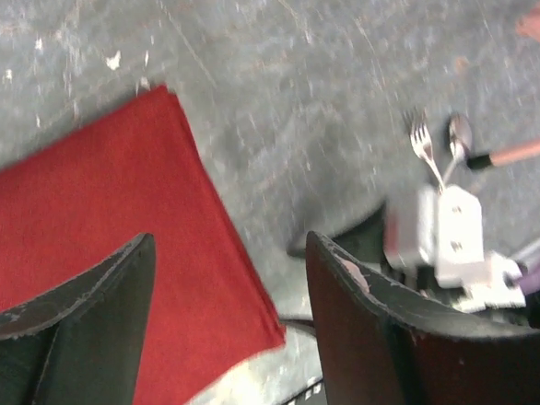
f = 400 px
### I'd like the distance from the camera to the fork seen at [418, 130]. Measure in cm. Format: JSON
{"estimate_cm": 40.6}

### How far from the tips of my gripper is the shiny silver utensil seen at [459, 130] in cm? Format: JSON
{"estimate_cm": 38.0}

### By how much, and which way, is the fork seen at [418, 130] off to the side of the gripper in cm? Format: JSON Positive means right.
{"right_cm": 19.2}

